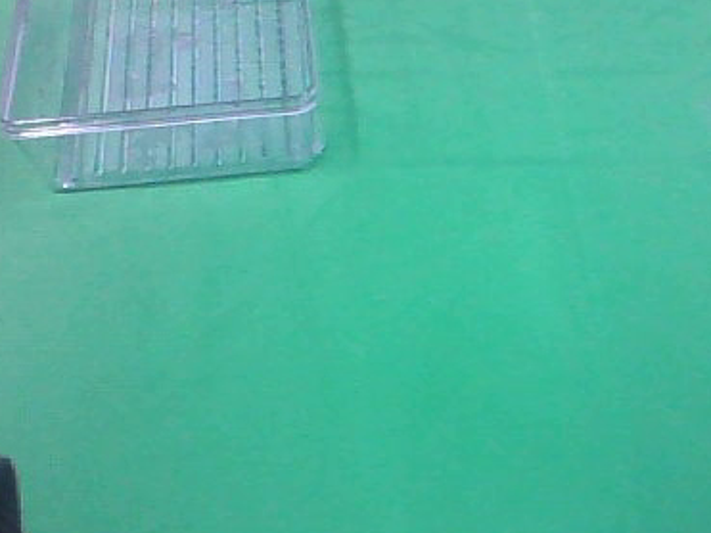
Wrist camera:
(1) Camera distance of point (117, 269) (cm)?
Solution: 40.8
(2) distance camera point (353, 221)
Report lengths in cm.
Solution: 41.5
(3) Let me know the depth of point (564, 409). Report lengths in cm.
Solution: 35.8
